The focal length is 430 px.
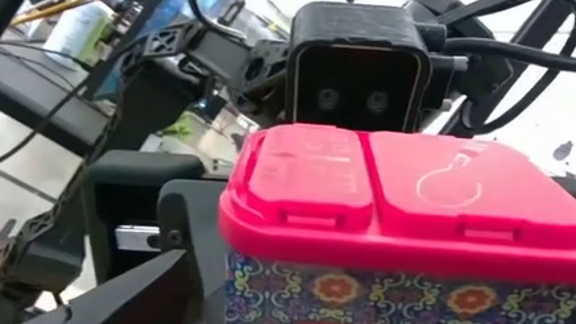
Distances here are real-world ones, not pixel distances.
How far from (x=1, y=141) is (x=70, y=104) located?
2297 mm

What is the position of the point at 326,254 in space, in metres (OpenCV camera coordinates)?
(0.006, 0.014, 0.062)

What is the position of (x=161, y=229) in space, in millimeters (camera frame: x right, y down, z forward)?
(-43, 24, 147)

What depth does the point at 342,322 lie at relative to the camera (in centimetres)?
6.9

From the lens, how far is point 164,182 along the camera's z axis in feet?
0.503

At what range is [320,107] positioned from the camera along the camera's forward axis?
0.570 ft

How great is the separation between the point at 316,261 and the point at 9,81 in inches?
42.49

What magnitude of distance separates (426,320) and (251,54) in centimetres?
27.7

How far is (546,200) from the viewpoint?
66mm

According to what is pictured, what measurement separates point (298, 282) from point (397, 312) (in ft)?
0.057

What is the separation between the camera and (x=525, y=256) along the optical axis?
0.199 feet

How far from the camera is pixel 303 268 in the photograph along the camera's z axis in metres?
0.065

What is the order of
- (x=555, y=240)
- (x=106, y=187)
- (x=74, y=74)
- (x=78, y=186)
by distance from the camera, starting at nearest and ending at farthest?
1. (x=555, y=240)
2. (x=106, y=187)
3. (x=78, y=186)
4. (x=74, y=74)

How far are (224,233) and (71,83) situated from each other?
4.184 feet

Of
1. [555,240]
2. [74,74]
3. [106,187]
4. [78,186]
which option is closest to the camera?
[555,240]

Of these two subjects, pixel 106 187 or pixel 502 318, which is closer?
pixel 502 318

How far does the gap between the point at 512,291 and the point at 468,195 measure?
1.7 cm

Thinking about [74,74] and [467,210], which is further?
[74,74]

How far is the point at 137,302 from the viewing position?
78mm

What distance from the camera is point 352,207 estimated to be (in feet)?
0.203

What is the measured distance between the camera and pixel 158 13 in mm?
793

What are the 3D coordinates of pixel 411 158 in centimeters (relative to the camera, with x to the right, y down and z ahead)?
(2.3, -0.1, 7.8)
